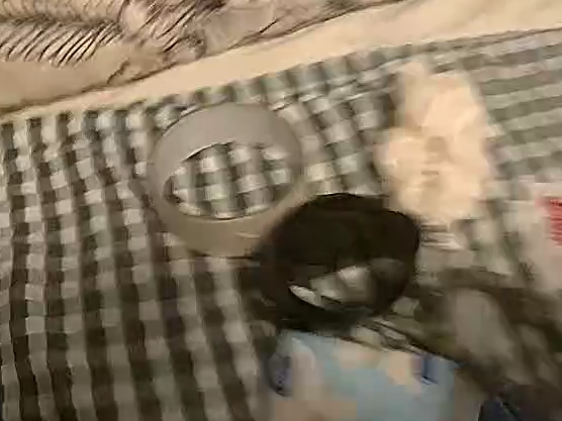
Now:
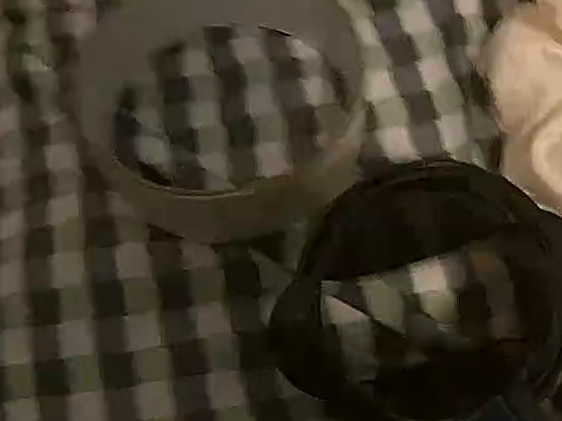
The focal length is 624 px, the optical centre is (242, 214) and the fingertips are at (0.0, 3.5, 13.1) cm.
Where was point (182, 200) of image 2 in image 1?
[207, 223]
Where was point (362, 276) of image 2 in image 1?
[307, 265]
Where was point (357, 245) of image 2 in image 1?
[301, 247]
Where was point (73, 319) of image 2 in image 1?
[146, 300]
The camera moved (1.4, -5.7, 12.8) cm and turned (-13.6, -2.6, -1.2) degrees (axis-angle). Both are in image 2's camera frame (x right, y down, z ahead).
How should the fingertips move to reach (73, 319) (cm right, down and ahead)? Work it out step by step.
Match in image 1: (146, 300)
Lens distortion: small
Without the rotation = (146, 300) rotated by (13.6, 2.6, 1.2) degrees = (175, 149)
Shift in y = 149 - 319 = -170 px
Pixels from centre = 149 - 214 = -65 px
Depth = (focal length × move down - pixels from centre × move ahead) / shift = (624 × (-5.7) - (-65) × 12.8) / (-170) = (-3556.8 - (-832)) / (-170) = -2724.8 / (-170) = 16.0 cm
Right of the camera ≈ -4.5 cm
Down from the camera ≈ 2.8 cm
Offset = (right, down, depth) - fingertips = (-4.5, 2.8, 16.0) - (0.0, 3.5, 13.1) = (-4.5, -0.7, 2.9) cm
Would closing now pinch that exact spot? no
